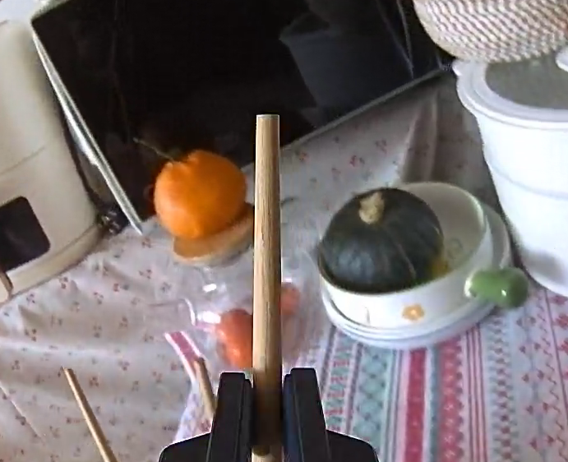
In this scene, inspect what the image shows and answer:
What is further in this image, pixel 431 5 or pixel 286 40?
pixel 286 40

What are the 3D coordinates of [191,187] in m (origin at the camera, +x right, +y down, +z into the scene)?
(-0.078, -0.037, 0.499)

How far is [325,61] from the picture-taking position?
2.058ft

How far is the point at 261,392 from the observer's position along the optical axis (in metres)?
0.12

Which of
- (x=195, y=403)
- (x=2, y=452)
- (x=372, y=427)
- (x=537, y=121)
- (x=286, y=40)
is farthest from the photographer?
(x=2, y=452)

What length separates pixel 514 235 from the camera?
0.49 metres

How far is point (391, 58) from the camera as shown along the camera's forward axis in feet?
2.14

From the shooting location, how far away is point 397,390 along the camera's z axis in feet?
1.54

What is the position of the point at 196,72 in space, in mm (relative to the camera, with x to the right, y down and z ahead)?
(-88, -160, 582)

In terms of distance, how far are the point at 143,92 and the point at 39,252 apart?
234 millimetres

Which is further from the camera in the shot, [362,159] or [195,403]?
[362,159]

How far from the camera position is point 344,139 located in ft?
2.30

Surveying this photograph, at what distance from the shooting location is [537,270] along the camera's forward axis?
473 mm

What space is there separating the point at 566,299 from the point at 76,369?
0.57 m

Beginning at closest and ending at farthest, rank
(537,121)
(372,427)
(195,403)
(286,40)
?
(537,121) → (372,427) → (195,403) → (286,40)

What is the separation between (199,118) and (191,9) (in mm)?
114

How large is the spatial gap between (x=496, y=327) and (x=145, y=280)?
0.41 metres

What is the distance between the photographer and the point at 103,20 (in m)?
0.53

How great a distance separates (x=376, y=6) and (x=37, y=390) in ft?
2.03

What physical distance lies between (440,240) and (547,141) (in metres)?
0.14

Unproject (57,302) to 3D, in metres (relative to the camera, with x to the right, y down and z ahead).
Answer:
(-0.268, 0.085, 0.667)

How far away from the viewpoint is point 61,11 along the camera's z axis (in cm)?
50.7

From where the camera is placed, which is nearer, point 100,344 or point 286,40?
point 286,40
